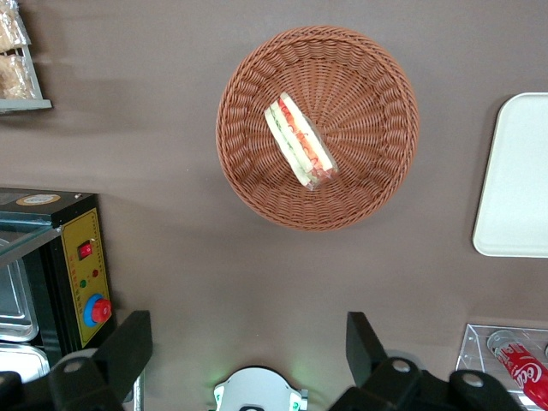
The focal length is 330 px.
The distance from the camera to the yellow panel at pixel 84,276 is 22.4 inches.
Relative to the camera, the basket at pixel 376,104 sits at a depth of 19.8 inches.
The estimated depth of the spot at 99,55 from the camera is 20.6 inches.
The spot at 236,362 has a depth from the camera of 27.6 inches.
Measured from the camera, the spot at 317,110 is 19.8 inches away.
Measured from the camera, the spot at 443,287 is 23.8 inches away.
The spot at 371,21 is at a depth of 18.8 inches.
